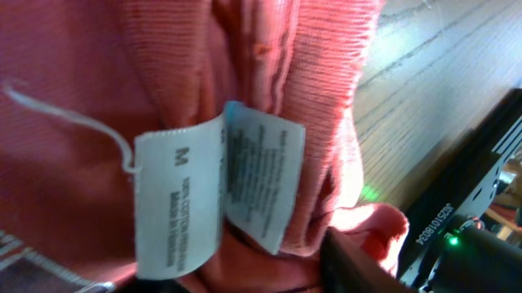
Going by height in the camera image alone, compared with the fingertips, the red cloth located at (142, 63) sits higher.
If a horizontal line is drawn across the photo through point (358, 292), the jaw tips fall above it.
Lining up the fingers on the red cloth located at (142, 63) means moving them 3.1 cm left and 6.1 cm up.
